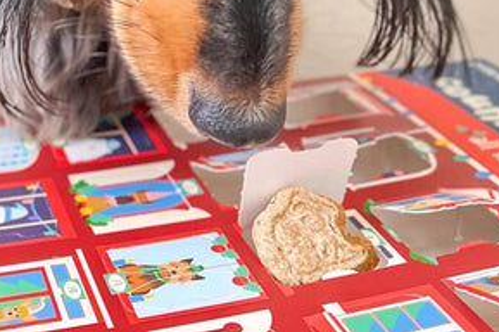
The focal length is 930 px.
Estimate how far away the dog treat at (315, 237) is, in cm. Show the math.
Endpoints: (252, 246), (373, 246)
Actual span ≈ 3.7 cm
Span in the image = 373 - 252 = 121 px
Depth = focal length · actual span / span in the image = 930 · 3.7 / 121 = 28.4 cm
